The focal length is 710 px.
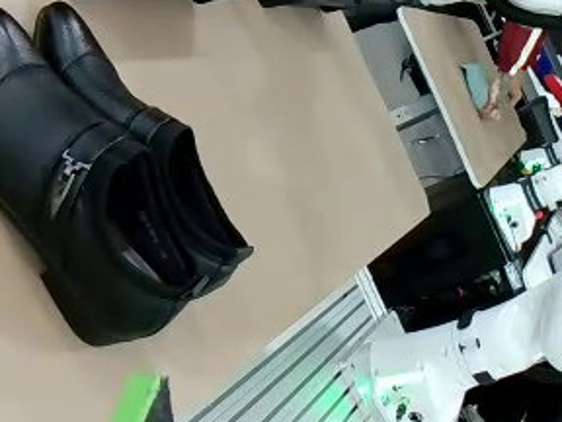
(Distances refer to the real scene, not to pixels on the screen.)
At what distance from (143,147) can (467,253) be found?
1.722 m

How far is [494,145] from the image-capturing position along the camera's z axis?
91.72 inches

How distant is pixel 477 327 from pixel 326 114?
0.391m

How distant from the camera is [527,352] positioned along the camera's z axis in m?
0.975

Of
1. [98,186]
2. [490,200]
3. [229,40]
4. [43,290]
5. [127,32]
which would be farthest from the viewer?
[490,200]

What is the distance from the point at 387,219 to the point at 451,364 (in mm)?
243

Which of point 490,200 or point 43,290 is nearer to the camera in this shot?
point 43,290

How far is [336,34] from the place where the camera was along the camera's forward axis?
1.174 meters

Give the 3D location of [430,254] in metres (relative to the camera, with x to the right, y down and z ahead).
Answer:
(0.459, 0.137, 2.150)

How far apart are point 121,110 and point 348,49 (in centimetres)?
72.7

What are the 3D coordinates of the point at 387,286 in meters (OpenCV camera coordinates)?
(0.343, 0.245, 2.275)

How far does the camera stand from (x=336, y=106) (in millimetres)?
1062

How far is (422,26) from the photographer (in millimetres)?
2133

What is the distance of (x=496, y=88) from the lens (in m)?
2.475

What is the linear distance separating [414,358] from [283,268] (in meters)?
0.401

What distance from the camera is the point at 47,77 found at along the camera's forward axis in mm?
500

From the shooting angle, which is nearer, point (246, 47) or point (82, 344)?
point (82, 344)

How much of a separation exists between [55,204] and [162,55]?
1.036 feet

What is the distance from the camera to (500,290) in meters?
2.218

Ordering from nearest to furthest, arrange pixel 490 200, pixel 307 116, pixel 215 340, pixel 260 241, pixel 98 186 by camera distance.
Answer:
pixel 98 186, pixel 215 340, pixel 260 241, pixel 307 116, pixel 490 200

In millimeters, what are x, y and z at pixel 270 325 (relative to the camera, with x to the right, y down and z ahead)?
(-12, 115, 713)

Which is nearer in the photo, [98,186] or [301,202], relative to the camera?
[98,186]

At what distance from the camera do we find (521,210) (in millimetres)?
2097
